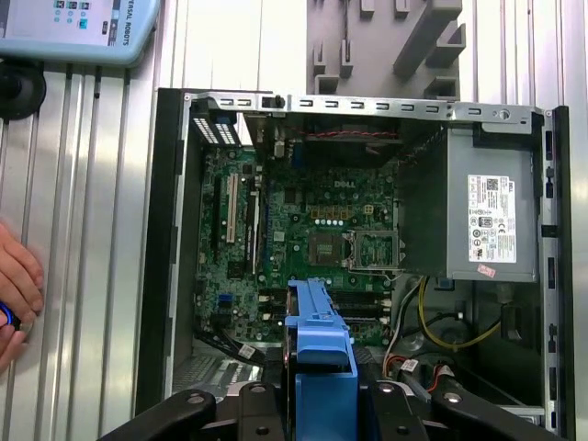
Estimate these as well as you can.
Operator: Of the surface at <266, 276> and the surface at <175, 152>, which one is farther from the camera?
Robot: Probably the surface at <266, 276>.
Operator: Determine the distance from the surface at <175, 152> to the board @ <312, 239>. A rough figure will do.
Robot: About 21 cm apart.
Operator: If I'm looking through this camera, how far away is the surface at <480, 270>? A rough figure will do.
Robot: 32 cm from the camera.
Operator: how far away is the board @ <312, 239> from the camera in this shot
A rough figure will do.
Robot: Around 46 cm.
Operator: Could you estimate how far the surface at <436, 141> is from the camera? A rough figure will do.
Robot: 35 cm from the camera.
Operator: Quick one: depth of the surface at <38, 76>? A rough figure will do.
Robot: It's roughly 49 cm from the lens.
